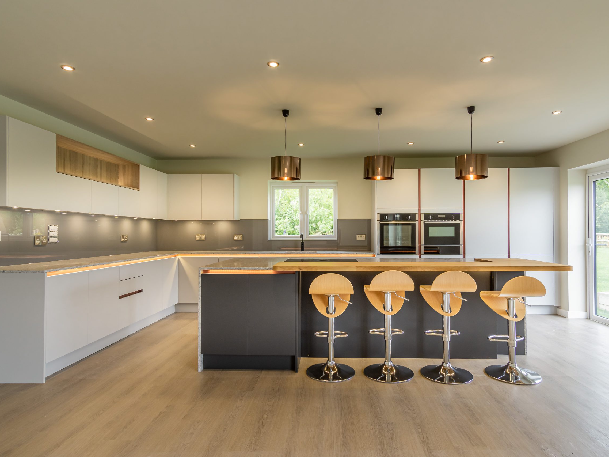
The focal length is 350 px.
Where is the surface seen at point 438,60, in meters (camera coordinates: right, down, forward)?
(0.97, -1.21, 2.47)

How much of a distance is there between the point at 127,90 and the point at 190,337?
2707 mm

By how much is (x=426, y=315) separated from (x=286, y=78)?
248 cm

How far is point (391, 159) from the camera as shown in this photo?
3509 millimetres

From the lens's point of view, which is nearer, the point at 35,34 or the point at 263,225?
the point at 35,34

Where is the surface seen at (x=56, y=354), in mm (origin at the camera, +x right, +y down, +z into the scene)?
(-2084, 1064, 3024)

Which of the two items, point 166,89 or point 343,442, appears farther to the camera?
point 166,89

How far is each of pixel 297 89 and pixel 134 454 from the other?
280 cm

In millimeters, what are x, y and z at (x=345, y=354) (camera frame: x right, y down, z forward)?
(398, 1213, 3340)

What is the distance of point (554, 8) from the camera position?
187 cm

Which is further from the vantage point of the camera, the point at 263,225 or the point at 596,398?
the point at 263,225

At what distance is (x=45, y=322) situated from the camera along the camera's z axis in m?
2.89

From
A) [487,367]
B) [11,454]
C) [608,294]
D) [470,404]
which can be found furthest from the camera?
[608,294]

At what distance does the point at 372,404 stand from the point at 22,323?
2.81m

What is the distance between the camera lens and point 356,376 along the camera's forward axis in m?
2.95

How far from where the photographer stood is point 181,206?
18.9ft

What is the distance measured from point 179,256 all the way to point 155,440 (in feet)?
11.7

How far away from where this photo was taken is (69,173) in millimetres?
3693

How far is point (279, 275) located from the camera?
3096 millimetres

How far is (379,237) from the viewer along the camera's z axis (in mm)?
5316

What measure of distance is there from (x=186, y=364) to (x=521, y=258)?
442 centimetres

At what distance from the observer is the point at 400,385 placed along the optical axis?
276cm

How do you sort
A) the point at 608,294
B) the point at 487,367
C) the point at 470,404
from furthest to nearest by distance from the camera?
the point at 608,294 → the point at 487,367 → the point at 470,404
